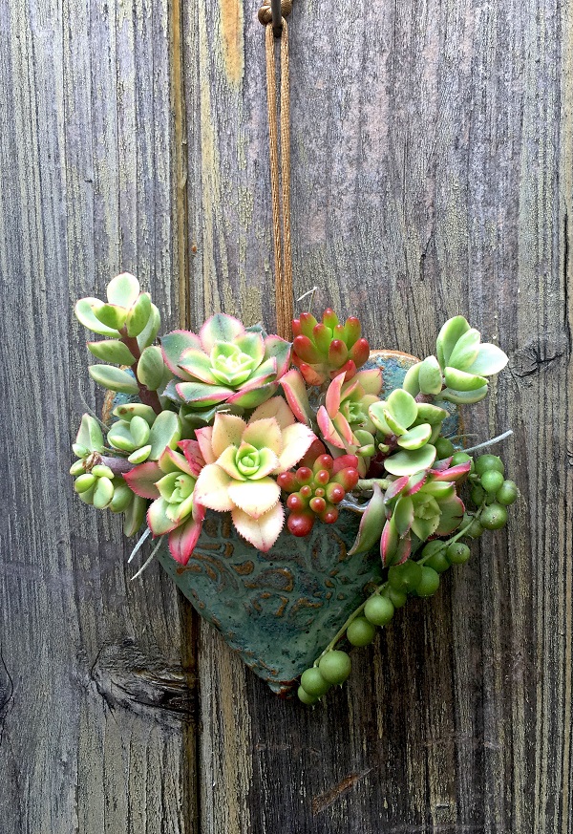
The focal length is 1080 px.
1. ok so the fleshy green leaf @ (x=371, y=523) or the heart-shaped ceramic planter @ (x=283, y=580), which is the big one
The heart-shaped ceramic planter, in real size.
